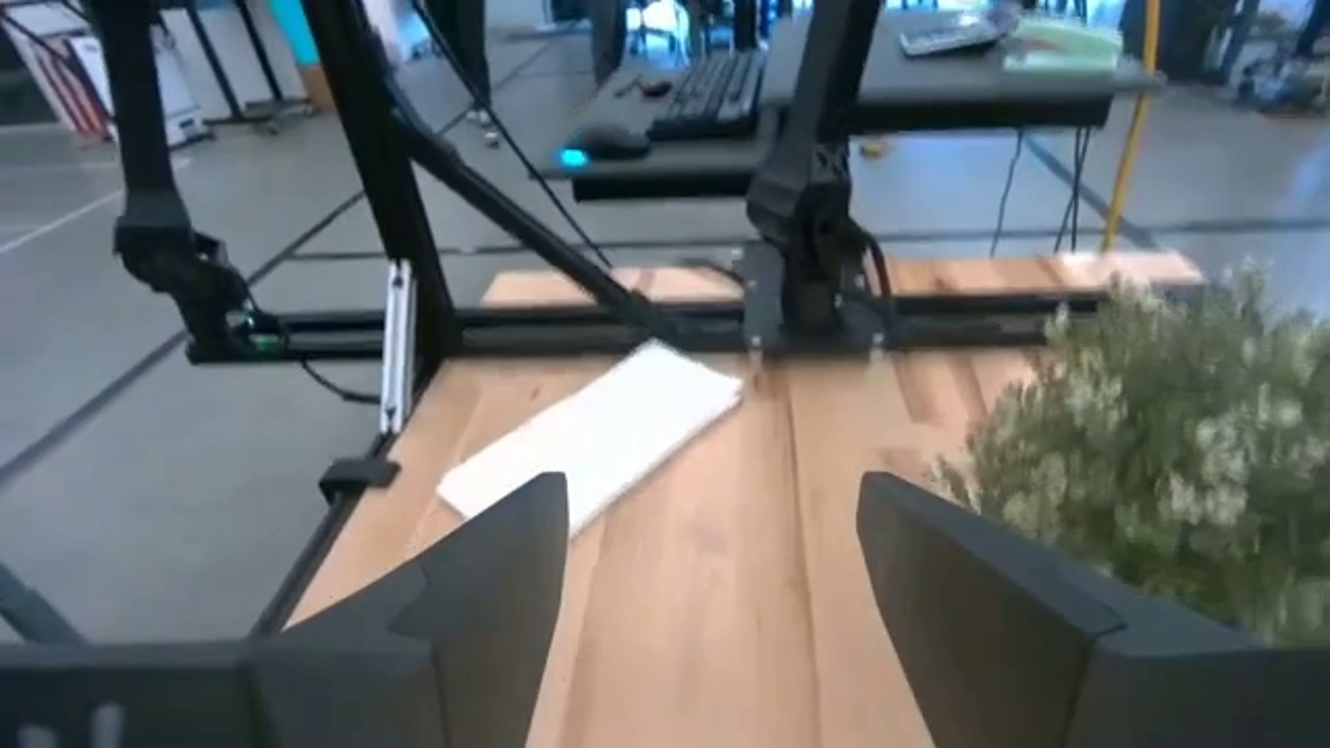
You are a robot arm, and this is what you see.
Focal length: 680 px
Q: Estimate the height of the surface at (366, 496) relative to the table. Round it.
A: Roughly 0 cm
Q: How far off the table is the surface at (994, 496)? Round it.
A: Roughly 15 cm
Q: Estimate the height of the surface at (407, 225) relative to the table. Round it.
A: Roughly 14 cm
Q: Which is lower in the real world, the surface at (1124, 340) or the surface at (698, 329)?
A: The surface at (698, 329)
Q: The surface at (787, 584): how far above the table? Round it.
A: Roughly 0 cm
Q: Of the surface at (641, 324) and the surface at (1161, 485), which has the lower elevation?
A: The surface at (641, 324)
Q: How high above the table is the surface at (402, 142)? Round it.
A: Roughly 21 cm
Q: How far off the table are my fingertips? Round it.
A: Roughly 29 cm
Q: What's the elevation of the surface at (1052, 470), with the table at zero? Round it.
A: Roughly 17 cm
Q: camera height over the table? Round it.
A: Roughly 37 cm
